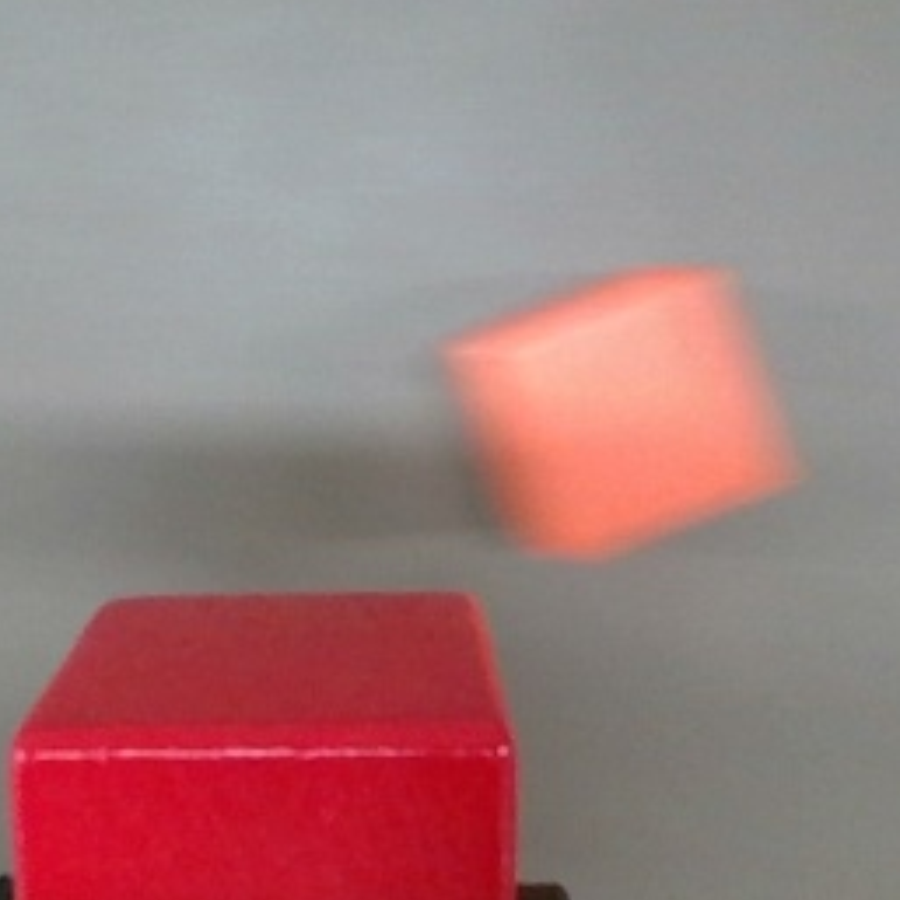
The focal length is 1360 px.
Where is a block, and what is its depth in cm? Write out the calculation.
Pixel: (260, 775)
Opposite edges: (15, 885), (513, 885)
Apparent span = 513 - 15 = 498 px
True span: about 4.9 cm
Distance = focal length * true span / apparent span = 1360 * 4.9 / 498 = 13.4 cm
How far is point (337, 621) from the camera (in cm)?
17.2
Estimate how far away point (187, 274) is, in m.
0.326
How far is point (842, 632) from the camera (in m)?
0.339
